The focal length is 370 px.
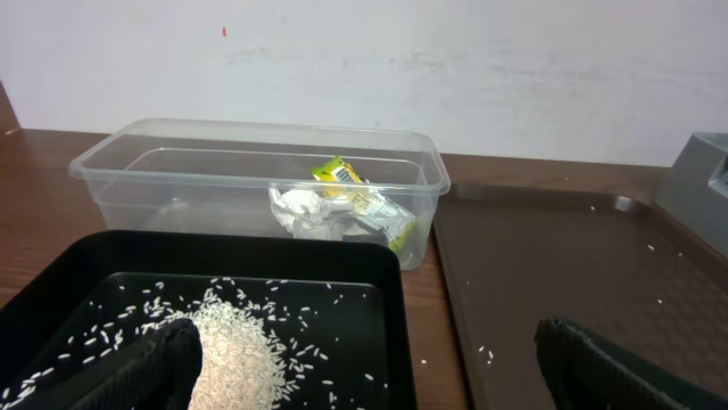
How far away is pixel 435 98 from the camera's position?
22.70 inches

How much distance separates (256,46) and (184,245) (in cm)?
34.5

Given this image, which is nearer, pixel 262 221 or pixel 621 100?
pixel 262 221

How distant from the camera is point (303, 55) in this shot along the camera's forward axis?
1.792ft

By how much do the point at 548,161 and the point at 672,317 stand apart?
13.67 inches

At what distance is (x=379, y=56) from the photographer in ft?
1.79

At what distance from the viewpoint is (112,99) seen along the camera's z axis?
0.58m

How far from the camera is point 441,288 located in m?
0.35

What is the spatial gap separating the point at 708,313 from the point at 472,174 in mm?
307

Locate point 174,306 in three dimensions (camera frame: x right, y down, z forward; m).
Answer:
(-0.158, 0.083, 0.302)

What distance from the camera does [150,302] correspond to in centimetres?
30.5

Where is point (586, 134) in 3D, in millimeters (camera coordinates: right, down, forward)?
(364, -117, 608)

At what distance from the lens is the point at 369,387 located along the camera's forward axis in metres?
0.25

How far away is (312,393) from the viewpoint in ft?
0.81

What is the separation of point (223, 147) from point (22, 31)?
402 millimetres

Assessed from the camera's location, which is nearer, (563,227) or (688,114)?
(563,227)

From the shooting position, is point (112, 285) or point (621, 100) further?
point (621, 100)
